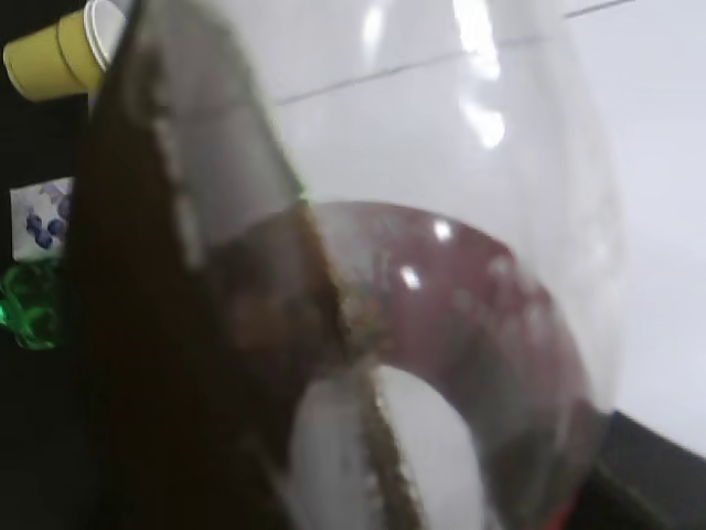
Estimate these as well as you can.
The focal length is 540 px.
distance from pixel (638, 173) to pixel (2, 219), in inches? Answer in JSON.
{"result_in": 20.4}

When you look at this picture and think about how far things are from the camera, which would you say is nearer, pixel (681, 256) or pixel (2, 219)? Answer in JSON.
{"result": "pixel (2, 219)"}

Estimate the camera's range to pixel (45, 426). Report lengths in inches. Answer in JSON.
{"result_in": 14.8}

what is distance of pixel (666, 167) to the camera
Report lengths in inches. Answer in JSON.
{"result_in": 19.1}

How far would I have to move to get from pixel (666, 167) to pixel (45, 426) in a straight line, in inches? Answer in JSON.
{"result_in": 21.2}

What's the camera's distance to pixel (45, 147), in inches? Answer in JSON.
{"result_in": 17.4}

